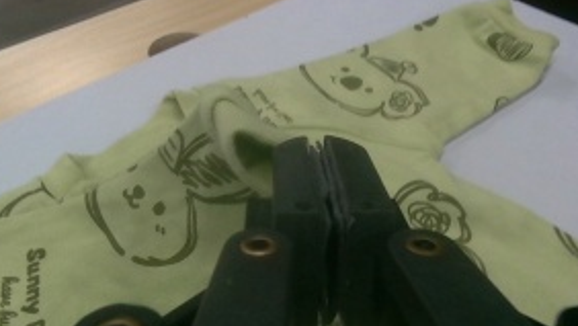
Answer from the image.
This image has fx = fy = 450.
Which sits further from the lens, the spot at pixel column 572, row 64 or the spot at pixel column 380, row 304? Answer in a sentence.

Between the spot at pixel column 380, row 304 and the spot at pixel column 572, row 64, the one lying at greater depth is the spot at pixel column 572, row 64.

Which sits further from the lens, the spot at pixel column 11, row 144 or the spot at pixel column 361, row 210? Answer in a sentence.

Between the spot at pixel column 361, row 210 and the spot at pixel column 11, row 144, the one lying at greater depth is the spot at pixel column 11, row 144.

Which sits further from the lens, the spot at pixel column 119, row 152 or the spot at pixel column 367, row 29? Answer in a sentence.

Between the spot at pixel column 367, row 29 and the spot at pixel column 119, row 152, the one lying at greater depth is the spot at pixel column 367, row 29.

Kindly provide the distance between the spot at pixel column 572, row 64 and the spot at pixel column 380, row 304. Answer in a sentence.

The estimated distance from the spot at pixel column 380, row 304 to the spot at pixel column 572, row 64 is 319 mm.

